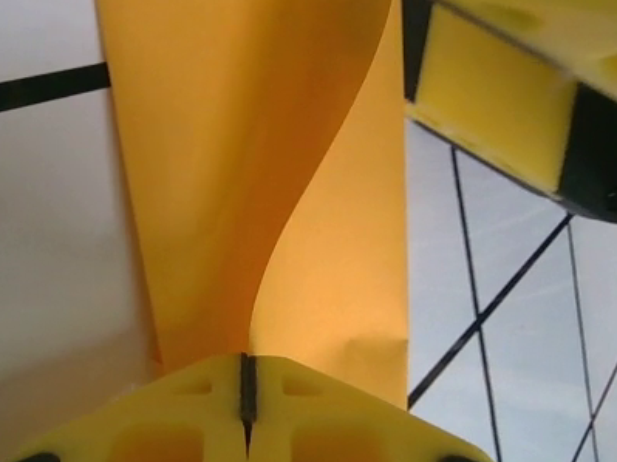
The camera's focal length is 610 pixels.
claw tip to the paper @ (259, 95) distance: 5.1 cm
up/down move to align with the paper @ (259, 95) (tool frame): up by 3.3 cm
